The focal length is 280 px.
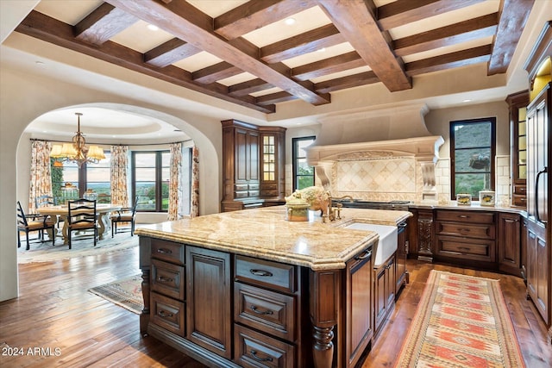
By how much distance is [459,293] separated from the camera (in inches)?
126

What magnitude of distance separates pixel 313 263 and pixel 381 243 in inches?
41.1

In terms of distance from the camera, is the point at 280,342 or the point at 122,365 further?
the point at 122,365

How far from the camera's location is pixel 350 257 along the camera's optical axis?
1.54 meters

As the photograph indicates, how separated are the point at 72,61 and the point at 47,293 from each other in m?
2.58

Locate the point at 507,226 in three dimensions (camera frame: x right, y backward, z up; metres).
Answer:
(3.12, -3.81, -0.57)

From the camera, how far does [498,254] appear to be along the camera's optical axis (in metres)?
3.92

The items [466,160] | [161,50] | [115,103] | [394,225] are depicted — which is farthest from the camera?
[466,160]

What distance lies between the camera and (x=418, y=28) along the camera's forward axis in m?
2.85

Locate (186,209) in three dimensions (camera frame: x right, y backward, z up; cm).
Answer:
(-250, -792, -72)

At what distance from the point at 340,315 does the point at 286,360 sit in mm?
390

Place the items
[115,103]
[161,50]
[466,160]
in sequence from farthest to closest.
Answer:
[466,160]
[115,103]
[161,50]

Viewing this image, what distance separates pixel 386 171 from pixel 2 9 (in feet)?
17.0

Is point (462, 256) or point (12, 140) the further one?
point (462, 256)

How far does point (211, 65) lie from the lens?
3.77 m

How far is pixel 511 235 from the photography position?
3768 millimetres

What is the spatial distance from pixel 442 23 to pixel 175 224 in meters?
3.17

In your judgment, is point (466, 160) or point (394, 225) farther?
point (466, 160)

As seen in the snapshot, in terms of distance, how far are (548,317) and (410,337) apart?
115cm

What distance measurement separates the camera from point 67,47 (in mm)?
2898

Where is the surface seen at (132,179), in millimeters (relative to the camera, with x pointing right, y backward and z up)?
(-4446, -8766, 133)

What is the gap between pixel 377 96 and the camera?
4559 millimetres

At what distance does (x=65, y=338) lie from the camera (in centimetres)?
231
